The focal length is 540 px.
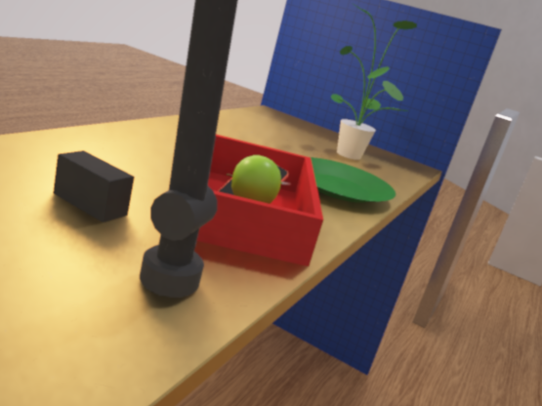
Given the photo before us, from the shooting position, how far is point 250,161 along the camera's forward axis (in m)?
0.822

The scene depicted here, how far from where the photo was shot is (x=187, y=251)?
610 mm

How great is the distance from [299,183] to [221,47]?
0.501 m

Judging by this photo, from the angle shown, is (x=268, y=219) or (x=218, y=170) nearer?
(x=268, y=219)

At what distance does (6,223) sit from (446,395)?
1560 millimetres

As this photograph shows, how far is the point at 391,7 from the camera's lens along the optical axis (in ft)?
4.905

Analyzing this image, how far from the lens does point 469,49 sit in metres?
1.424

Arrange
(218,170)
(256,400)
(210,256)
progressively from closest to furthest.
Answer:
(210,256) < (218,170) < (256,400)

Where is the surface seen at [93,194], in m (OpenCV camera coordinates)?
(-0.242, -0.011, 0.736)

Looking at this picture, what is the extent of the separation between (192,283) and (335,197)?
0.514 meters

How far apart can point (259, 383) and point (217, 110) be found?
1.229m

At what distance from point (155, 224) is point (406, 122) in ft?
3.649

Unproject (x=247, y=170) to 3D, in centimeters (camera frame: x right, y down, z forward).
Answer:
(-3.5, -4.9, 81.2)

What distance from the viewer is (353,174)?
1.216 metres

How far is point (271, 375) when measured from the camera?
1660mm

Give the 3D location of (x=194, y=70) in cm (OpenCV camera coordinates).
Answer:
(-7.6, -13.2, 53.6)

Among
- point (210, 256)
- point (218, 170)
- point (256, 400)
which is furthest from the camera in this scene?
point (256, 400)

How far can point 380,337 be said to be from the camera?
1727 millimetres

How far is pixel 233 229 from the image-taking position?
752 mm

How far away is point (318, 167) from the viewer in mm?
1205

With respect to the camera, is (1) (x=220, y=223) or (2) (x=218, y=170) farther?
(2) (x=218, y=170)

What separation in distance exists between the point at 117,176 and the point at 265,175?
214mm
